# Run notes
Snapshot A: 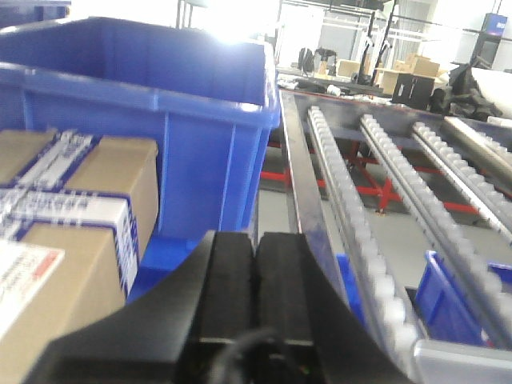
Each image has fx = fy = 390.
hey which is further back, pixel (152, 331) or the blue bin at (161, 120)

the blue bin at (161, 120)

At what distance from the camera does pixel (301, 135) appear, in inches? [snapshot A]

approx. 30.0 in

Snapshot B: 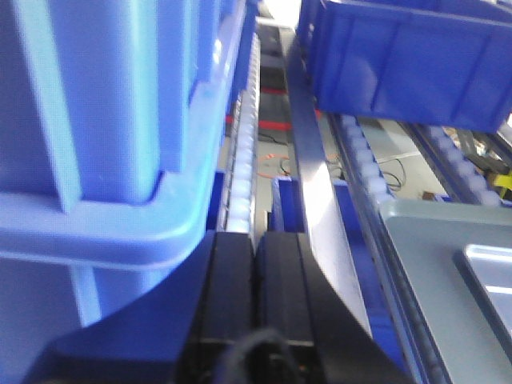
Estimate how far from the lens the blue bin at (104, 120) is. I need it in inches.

approx. 5.8 in

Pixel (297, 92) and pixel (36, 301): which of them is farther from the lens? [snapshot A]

pixel (297, 92)

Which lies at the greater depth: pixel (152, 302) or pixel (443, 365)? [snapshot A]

pixel (443, 365)

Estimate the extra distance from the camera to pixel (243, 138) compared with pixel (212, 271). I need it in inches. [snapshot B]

approx. 19.1 in

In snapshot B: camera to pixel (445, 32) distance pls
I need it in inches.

approx. 21.8 in

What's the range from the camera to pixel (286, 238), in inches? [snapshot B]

approx. 4.2 in

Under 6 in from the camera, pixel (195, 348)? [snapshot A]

yep

